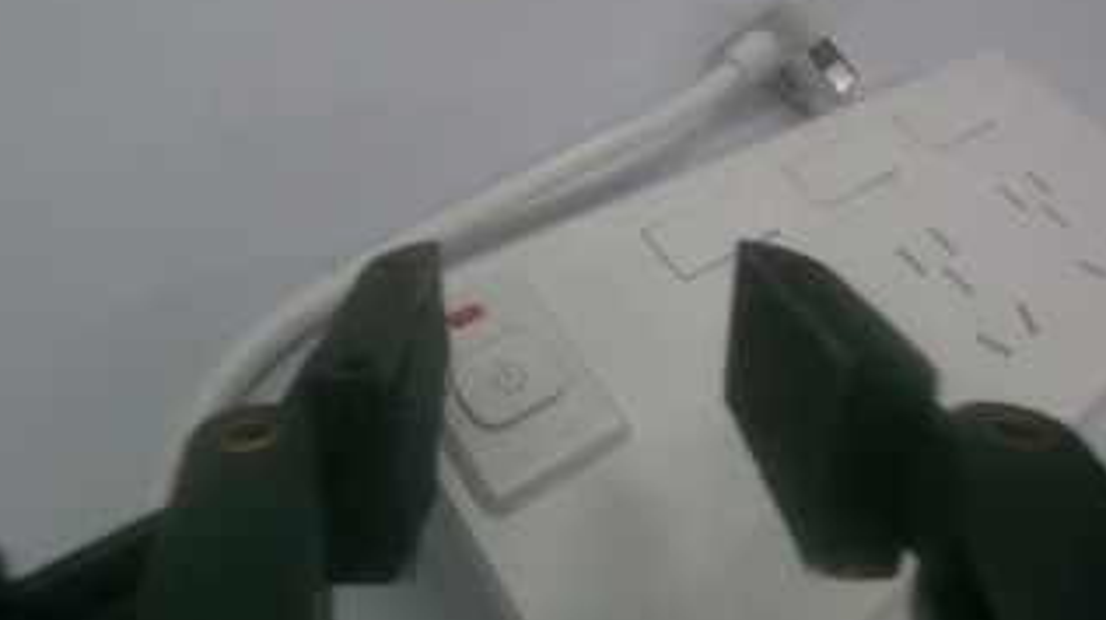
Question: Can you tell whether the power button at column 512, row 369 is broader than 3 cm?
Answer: Nope.

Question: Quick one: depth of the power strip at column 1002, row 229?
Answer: Approx. 17.9 cm.

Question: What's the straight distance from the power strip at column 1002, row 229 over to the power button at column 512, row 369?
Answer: Approx. 12.9 cm.

